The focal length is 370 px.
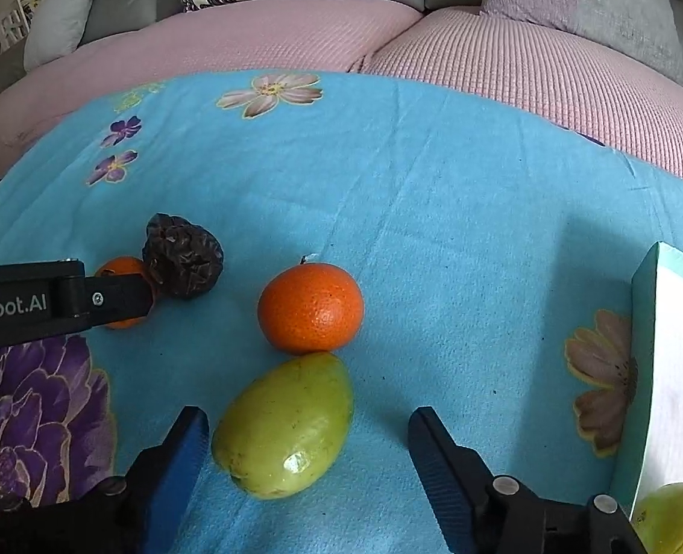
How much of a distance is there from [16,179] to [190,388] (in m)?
0.33

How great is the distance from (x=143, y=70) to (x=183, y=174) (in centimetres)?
38.4

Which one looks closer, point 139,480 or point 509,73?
point 139,480

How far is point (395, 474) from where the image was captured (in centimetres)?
11.1

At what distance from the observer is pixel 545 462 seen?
0.11 metres

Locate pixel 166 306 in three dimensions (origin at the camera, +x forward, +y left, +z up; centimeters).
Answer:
(16.0, 8.2, -1.3)

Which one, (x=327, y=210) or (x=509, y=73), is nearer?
(x=327, y=210)

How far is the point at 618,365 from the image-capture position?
0.13 meters

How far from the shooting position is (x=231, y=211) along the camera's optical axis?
0.19 m

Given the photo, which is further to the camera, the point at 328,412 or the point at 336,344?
the point at 336,344

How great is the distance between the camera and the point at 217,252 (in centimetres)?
16.0

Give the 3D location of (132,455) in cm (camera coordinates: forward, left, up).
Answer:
(11.4, 8.0, -6.8)

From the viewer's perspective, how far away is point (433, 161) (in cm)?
21.0

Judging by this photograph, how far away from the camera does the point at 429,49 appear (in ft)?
1.19

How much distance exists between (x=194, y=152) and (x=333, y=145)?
0.10 metres

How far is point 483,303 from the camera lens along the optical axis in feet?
0.50

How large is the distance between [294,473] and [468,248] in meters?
0.13
